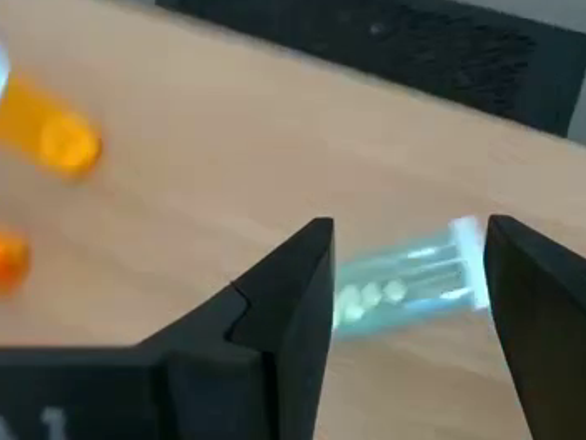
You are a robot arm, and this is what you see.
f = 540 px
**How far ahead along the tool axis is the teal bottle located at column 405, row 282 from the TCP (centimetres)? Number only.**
5.1

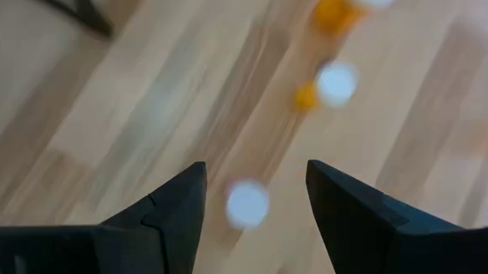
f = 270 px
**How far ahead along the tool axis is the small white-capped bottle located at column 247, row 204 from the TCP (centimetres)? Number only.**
5.1

